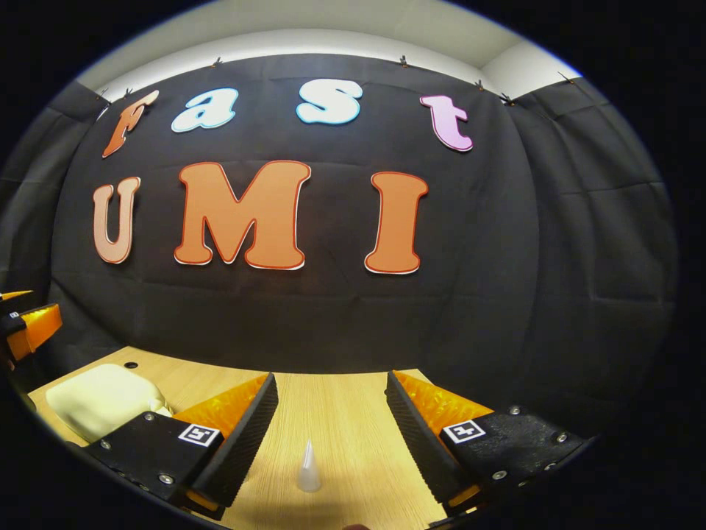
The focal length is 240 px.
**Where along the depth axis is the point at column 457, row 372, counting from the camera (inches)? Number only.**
27.5

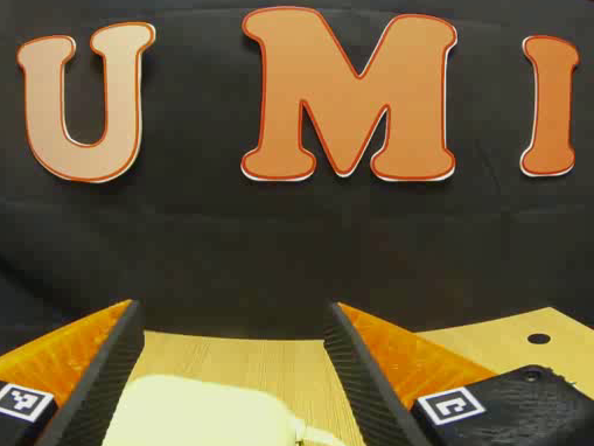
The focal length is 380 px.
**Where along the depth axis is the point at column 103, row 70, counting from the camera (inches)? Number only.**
22.6

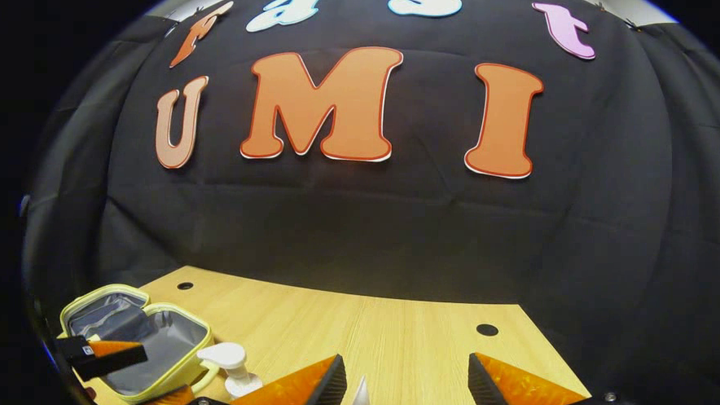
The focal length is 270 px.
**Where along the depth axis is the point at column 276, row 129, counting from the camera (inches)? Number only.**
21.8

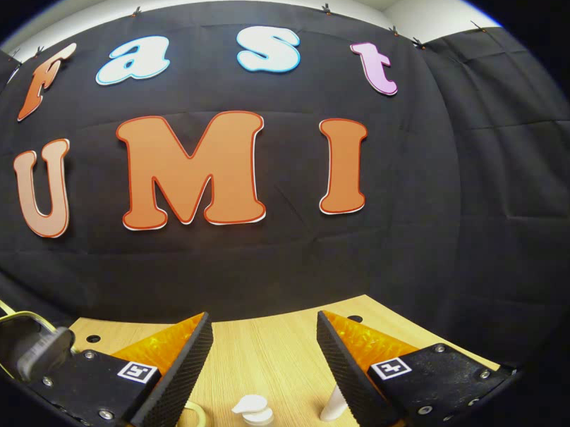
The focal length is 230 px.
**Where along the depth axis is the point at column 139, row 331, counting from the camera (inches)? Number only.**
20.1

